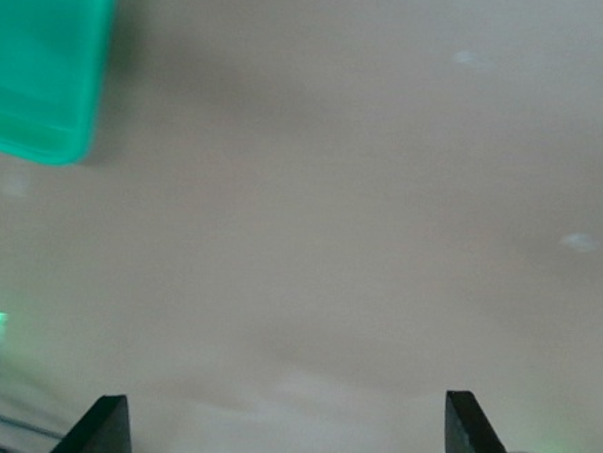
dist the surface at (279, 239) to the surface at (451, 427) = 440mm
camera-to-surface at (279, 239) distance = 576mm
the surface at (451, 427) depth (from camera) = 142mm
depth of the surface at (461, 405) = 138mm
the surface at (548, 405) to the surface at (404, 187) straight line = 396mm
